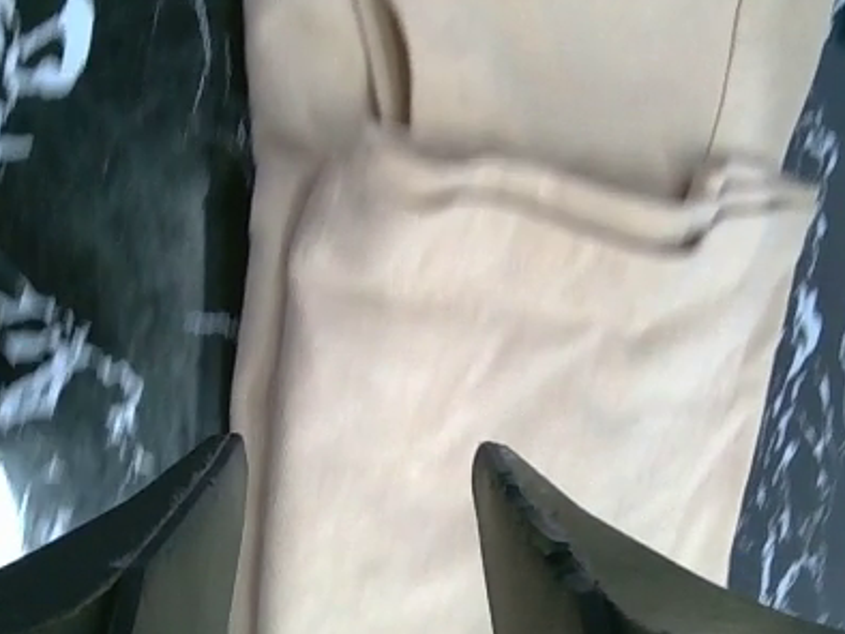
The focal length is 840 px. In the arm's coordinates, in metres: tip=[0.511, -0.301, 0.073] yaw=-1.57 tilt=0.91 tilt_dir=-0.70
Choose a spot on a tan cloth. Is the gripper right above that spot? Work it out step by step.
Tan cloth: pixel (597, 5)
Going straight down, the gripper lands at: (205, 396)
Offset right in the picture ≈ 0.117 m
Offset up in the picture ≈ 0.097 m
Picture right, in the arm's axes = (cos(yaw), sin(yaw)) = (cos(-1.57), sin(-1.57)) = (0.001, -1.000)
Picture up, in the arm's axes = (-sin(yaw), cos(yaw)) = (1.000, 0.001)
Move = offset right × picture right + offset up × picture up = 0.117 × (0.001, -1.000) + 0.097 × (1.000, 0.001) = (0.097, -0.117) m
New position = tip + move = (0.511, -0.301) + (0.097, -0.117) = (0.608, -0.418) m
Distance to move = √(0.097² + (-0.117)²) = 0.152 m
Lined up (within 0.02 m)? 0.152 ≥ 0.02, so no
